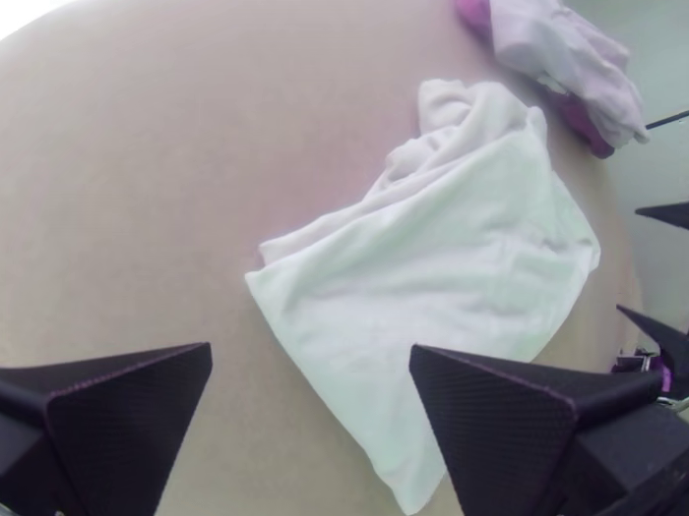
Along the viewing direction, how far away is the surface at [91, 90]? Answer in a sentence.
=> The camera's distance to the surface at [91, 90] comes out to 12.9 centimetres.
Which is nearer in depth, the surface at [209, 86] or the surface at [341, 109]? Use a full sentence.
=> In the depth comparison of the surface at [209, 86] and the surface at [341, 109], the closer one is the surface at [209, 86].
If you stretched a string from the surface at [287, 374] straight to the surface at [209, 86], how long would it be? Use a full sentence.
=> A string stretched from the surface at [287, 374] to the surface at [209, 86] would measure 16.3 centimetres.
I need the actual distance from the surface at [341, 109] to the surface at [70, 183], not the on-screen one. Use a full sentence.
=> Taking depth into account, the surface at [341, 109] and the surface at [70, 183] are 16.2 centimetres apart.
